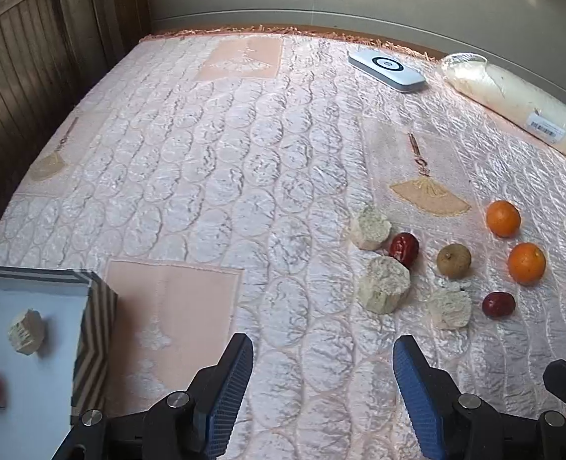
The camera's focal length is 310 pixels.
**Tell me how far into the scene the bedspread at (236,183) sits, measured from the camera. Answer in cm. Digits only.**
23.9

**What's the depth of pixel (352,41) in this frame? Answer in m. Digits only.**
0.429

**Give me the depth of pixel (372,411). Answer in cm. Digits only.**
14.7

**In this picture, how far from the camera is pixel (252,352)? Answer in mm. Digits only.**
116

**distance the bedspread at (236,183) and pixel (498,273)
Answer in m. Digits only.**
0.221

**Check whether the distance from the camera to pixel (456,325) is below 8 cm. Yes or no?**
No.

